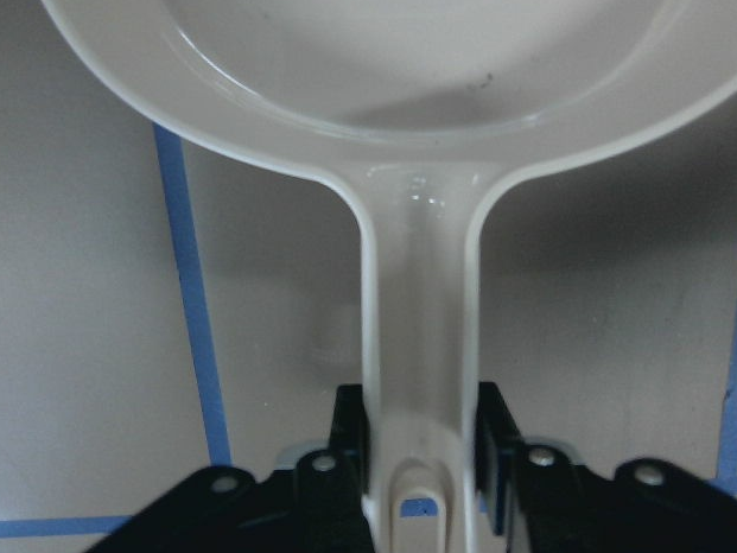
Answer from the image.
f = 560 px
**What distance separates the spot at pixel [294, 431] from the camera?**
24.4 centimetres.

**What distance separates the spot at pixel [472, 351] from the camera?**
15.5 centimetres.

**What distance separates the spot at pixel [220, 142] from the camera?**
15.1 centimetres.

